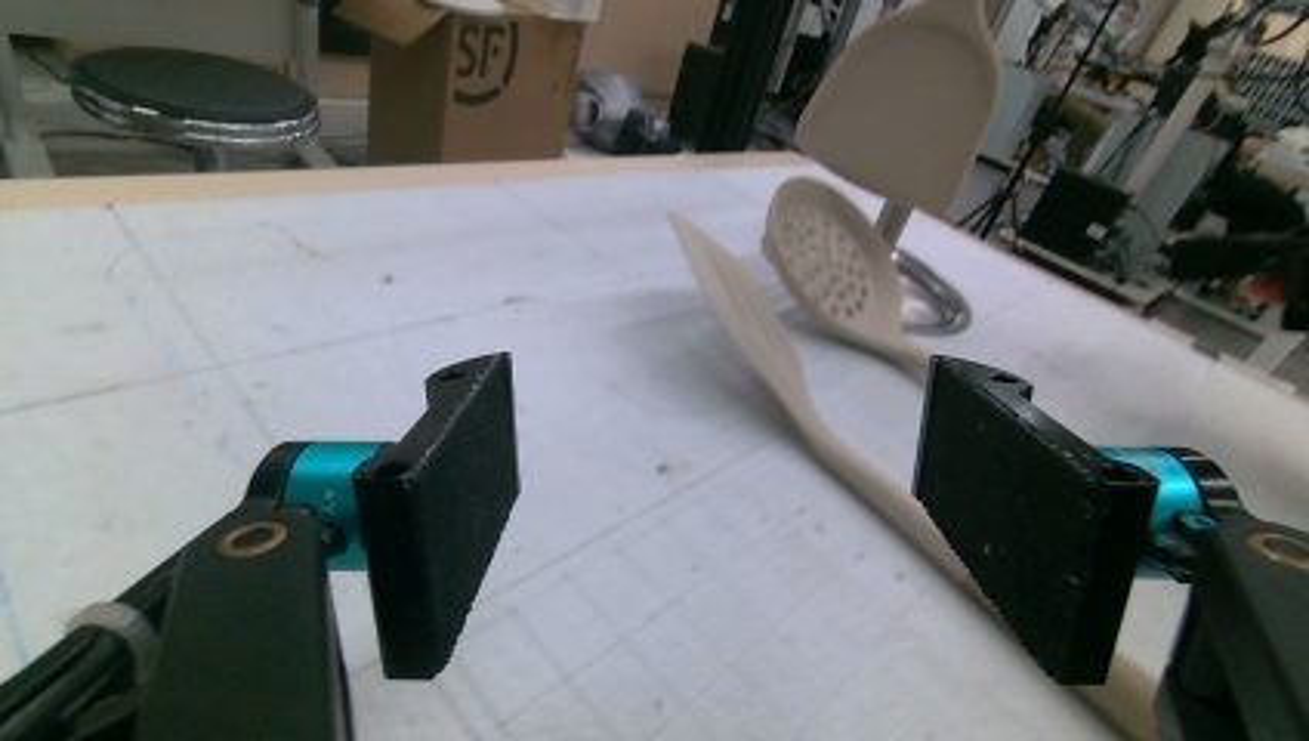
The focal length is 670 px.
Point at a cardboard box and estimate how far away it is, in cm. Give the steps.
Location: (470, 75)
Edges: (372, 81), (572, 81)
Size in pixels = 572 − 372 = 200 px
Real size ≈ 53.6 cm
Depth = focal length × real size / size in pixels = 670 × 53.6 / 200 = 179.6 cm
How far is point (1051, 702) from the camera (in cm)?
20.3
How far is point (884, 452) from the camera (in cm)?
29.1
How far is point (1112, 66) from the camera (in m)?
3.318
